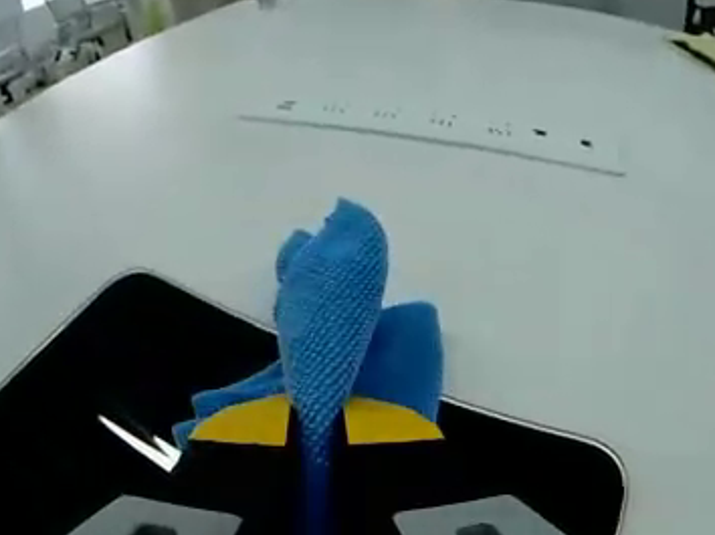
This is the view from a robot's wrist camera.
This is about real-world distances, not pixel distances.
A straight line from the spot at pixel (324,416) to the spot at pixel (554,322) would be 4.3 inches long.
From where the picture was taken, the spot at pixel (554,322) is about 6.4 inches away.
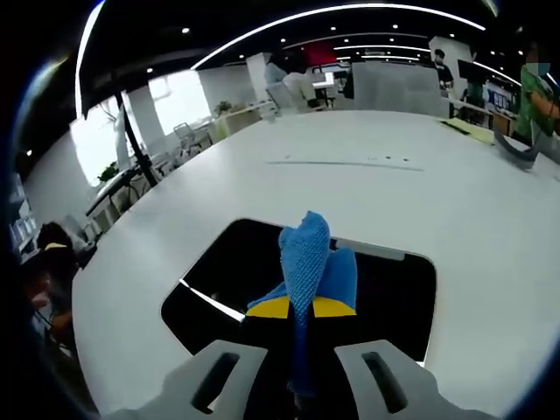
A straight line from the spot at pixel (227,112) to the spot at pixel (338,197) would be 158.6 inches long.
From where the picture was taken, the spot at pixel (446,256) is about 4.9 inches away.
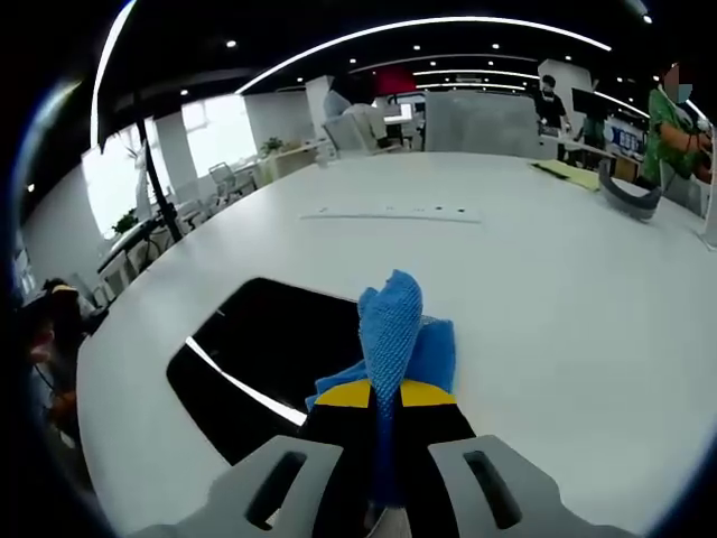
A straight line from the spot at pixel (501,373) to the spot at pixel (421,164) would be 24.2 inches long.
From where the picture was taken, the spot at pixel (315,224) is about 14.2 inches away.
